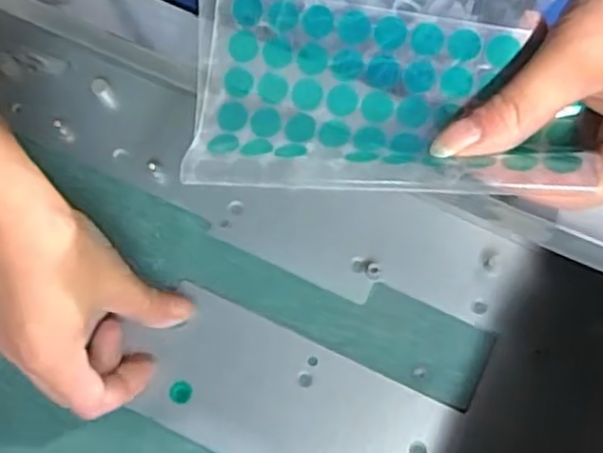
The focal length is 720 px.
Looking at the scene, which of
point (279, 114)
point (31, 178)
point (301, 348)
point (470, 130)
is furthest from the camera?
point (301, 348)

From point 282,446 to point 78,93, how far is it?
23.0 cm

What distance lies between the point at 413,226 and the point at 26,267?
7.66 inches

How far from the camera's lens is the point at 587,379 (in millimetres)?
359

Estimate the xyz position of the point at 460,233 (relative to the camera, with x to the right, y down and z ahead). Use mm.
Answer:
(86, 4, 386)

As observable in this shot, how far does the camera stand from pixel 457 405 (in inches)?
14.41

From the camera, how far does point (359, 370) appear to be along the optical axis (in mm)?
373

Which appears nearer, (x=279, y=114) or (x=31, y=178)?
(x=279, y=114)

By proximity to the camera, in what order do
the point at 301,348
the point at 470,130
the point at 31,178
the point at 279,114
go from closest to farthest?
the point at 470,130 < the point at 279,114 < the point at 31,178 < the point at 301,348

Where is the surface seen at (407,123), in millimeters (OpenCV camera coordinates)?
(38, -37, 258)

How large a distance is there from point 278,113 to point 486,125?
0.075 m

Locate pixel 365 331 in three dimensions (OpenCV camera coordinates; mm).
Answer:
(34, 55, 378)

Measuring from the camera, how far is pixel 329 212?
38.9 cm

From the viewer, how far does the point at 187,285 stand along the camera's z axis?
0.387 metres

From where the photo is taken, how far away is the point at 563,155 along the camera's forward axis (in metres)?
0.229

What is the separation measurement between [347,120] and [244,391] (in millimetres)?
174

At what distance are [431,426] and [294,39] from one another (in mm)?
210

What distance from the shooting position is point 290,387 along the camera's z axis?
37.3 cm

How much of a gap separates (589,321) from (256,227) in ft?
0.591

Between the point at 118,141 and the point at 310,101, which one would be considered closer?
the point at 310,101

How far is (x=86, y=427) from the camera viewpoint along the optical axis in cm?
36.8

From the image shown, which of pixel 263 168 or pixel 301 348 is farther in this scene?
pixel 301 348

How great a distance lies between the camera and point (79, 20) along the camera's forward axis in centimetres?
29.9
